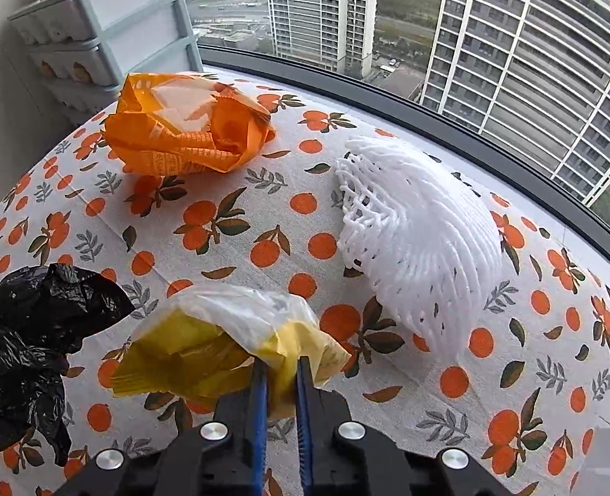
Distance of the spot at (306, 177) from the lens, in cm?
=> 27 cm
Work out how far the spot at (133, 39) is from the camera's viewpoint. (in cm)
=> 76 cm
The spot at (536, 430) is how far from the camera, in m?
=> 0.17 m
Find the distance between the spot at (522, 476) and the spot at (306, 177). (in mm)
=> 285 mm
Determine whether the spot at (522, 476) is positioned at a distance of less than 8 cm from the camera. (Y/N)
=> N
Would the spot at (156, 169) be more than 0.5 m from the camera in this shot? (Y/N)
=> N
